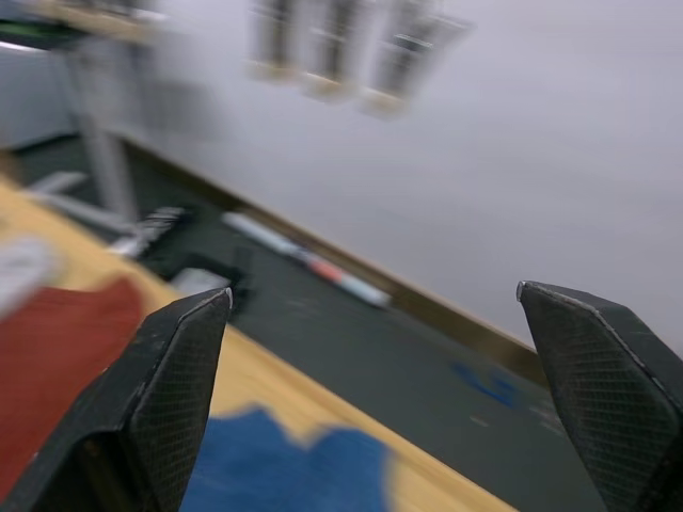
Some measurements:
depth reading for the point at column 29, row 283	32.2 centimetres
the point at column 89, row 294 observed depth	32.6 centimetres
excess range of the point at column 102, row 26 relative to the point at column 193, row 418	96.0 centimetres
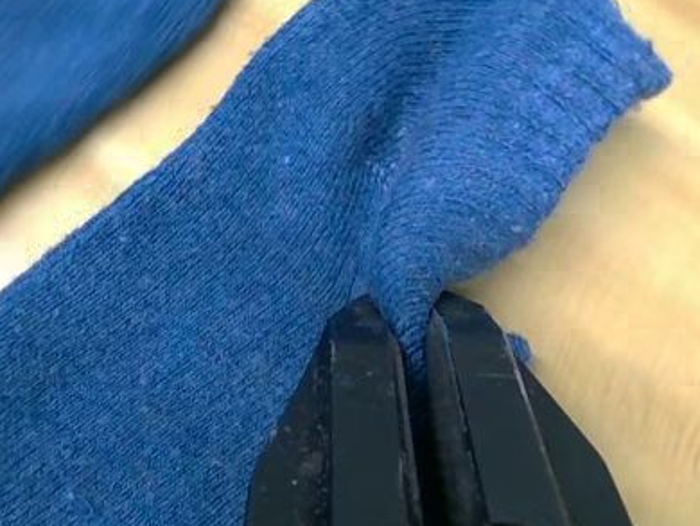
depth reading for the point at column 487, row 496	6.2 centimetres
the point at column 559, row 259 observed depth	12.1 centimetres
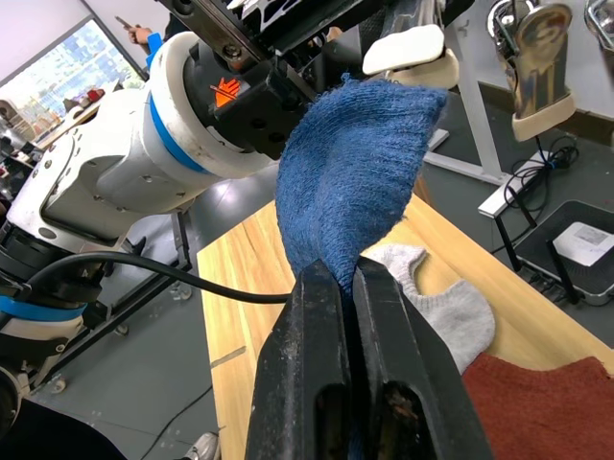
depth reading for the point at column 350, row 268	8.8 centimetres
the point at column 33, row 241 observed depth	20.4 centimetres
